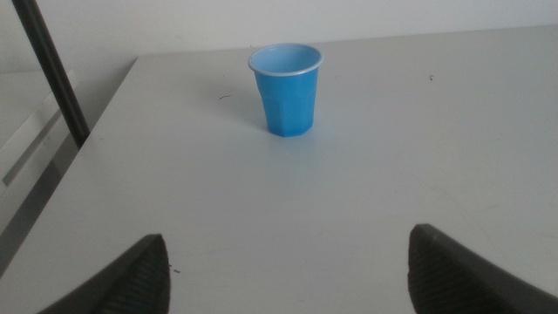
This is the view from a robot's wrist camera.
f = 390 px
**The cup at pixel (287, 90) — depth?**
The camera is separated from the cup at pixel (287, 90) by 36.4cm.

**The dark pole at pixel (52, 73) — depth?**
The camera is separated from the dark pole at pixel (52, 73) by 40.2cm.

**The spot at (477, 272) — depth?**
The camera is separated from the spot at (477, 272) by 8.6cm.

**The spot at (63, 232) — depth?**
The camera is separated from the spot at (63, 232) by 32.0cm.

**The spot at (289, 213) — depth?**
The camera is separated from the spot at (289, 213) by 31.9cm.

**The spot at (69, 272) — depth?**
The camera is separated from the spot at (69, 272) by 28.6cm.

